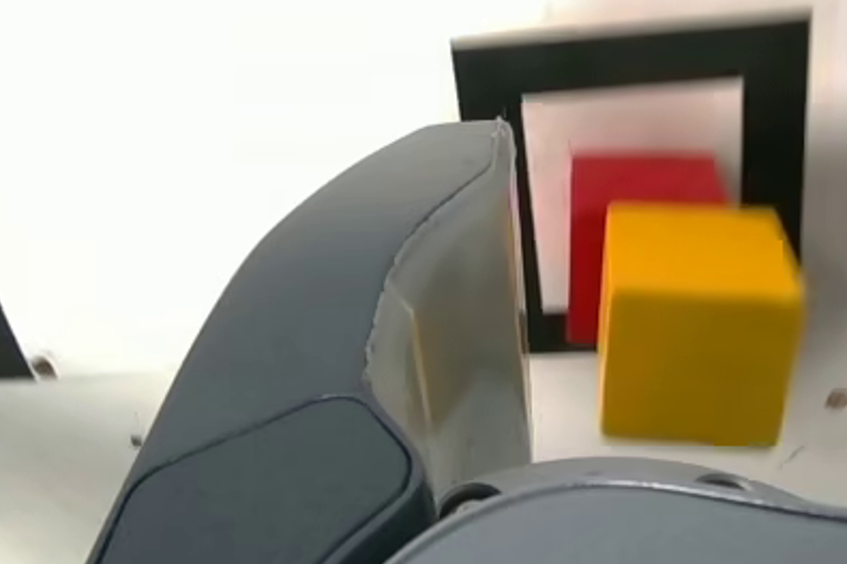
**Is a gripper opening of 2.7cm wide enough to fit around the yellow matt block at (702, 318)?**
No

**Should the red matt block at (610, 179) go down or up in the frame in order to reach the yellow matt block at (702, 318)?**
Down

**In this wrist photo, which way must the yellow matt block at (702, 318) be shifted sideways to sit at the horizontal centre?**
Left

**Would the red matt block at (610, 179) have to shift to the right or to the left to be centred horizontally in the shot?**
Left

